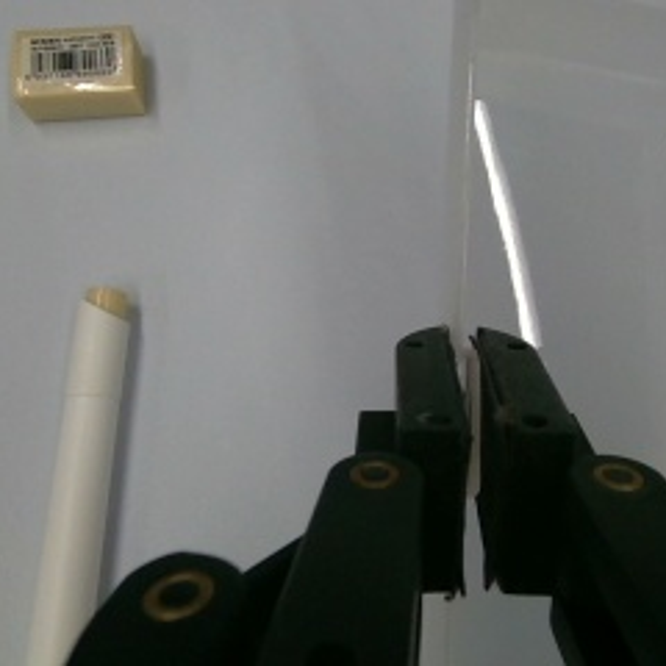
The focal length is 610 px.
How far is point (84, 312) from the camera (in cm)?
15.1
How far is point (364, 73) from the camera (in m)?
0.192
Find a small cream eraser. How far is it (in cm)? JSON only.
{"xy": [81, 70], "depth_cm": 16.8}
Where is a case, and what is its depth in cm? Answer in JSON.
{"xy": [642, 278], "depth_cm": 17.6}
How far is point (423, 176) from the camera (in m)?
0.184
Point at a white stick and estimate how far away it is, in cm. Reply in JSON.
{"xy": [84, 470], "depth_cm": 14.3}
